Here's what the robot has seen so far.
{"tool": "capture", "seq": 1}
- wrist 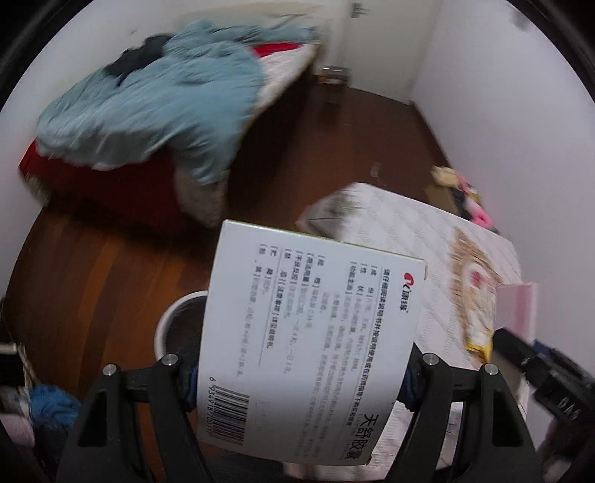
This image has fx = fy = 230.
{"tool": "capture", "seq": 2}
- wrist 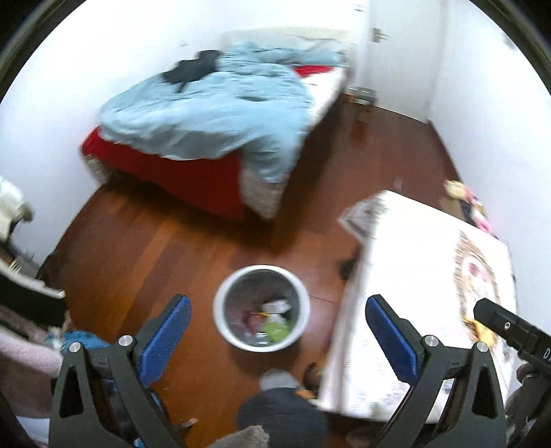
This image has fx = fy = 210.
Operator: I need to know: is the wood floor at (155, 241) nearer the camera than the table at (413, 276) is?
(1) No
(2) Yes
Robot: 1
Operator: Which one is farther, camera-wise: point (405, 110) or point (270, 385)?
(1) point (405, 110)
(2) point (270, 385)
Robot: 1
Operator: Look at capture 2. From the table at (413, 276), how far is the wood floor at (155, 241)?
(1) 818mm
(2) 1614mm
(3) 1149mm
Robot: 3
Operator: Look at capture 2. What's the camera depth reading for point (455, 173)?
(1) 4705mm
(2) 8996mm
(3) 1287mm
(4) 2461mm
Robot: 3
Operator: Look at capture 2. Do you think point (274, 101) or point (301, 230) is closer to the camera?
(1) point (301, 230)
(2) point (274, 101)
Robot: 2
